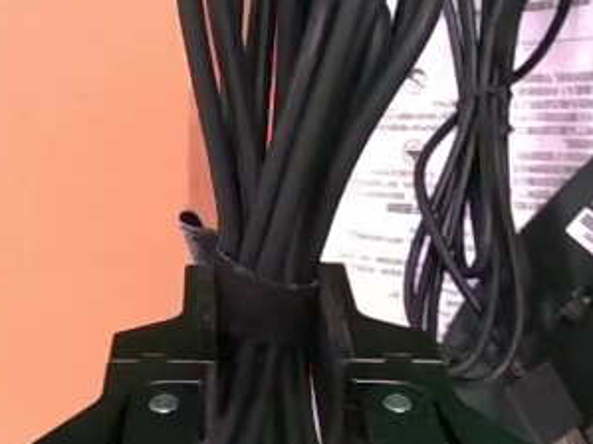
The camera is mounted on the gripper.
- How far back from the lens is the surface at column 199, row 357? Roughly is fine.
- About 13 cm.
- Tell which is farther away: the surface at column 151, row 46 or the surface at column 369, row 439.
- The surface at column 151, row 46.
- Which of the surface at column 82, row 173 and the surface at column 413, row 232 is at the front, depth-wise?
- The surface at column 413, row 232.
- Let me know the depth of the surface at column 312, row 121. Roughly is fine.
- About 14 cm.
